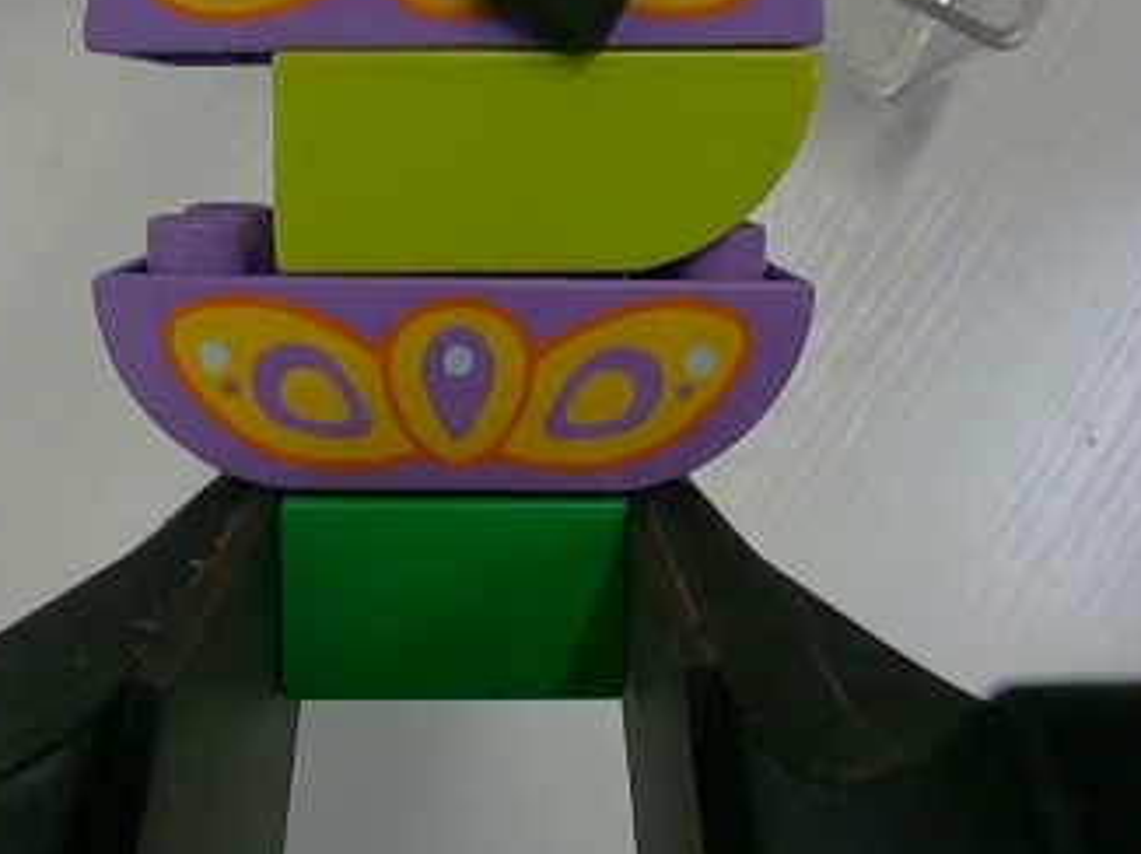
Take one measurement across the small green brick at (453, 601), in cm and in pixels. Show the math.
Actual span ≈ 1.9 cm
Edges: (453, 495), (453, 698)
Apparent span = 698 − 495 = 203 px
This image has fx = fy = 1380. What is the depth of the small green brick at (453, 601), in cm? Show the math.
Depth = focal length × actual span / apparent span = 1380 × 1.9 / 203 = 12.9 cm
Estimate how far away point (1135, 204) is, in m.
0.311
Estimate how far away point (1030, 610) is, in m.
0.302
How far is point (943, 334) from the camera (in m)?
0.308
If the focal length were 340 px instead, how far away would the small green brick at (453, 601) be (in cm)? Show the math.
Depth = focal length × actual span / apparent span = 340 × 1.9 / 203 = 3.2 cm
